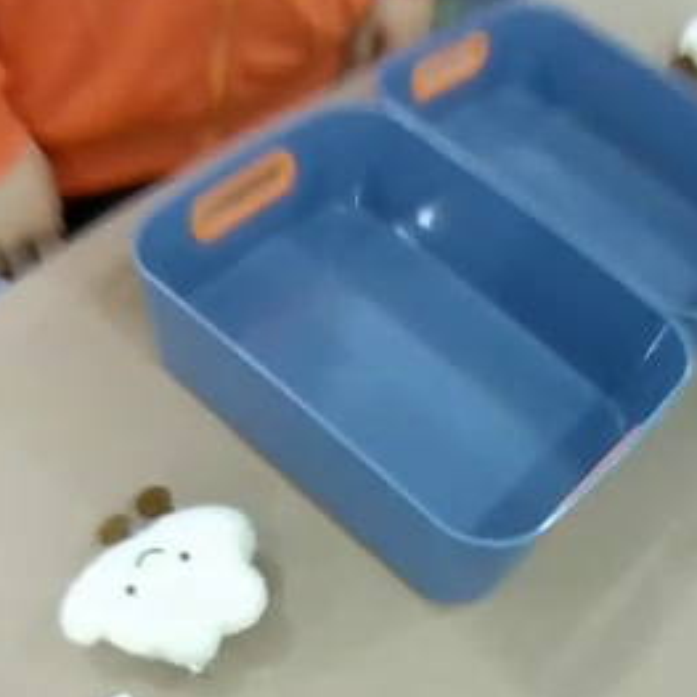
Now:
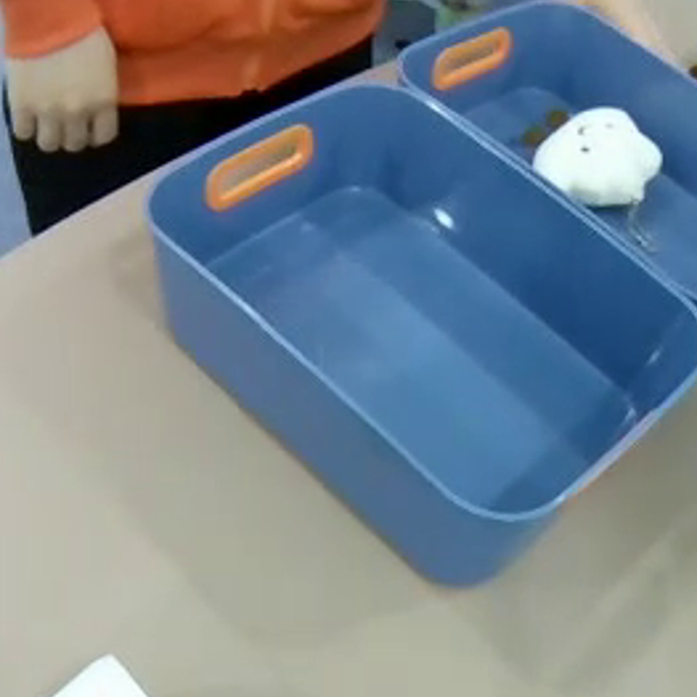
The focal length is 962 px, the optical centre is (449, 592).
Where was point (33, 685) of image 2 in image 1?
out of view
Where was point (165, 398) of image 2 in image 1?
[162, 430]
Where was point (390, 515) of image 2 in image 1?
[385, 539]
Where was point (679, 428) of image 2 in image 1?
[666, 431]
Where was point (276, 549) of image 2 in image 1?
[277, 575]
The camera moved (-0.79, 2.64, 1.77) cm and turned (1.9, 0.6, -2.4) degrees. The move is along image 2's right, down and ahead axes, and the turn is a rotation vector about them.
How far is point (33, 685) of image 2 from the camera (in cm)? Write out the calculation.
Match in image 1: out of view, so can't triangulate
Estimated depth ~ 44.1 cm
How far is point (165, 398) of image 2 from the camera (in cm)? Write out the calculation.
Match in image 1: (162, 430)
Lens distortion: too large to triangulate
Estimated depth ~ 52.0 cm
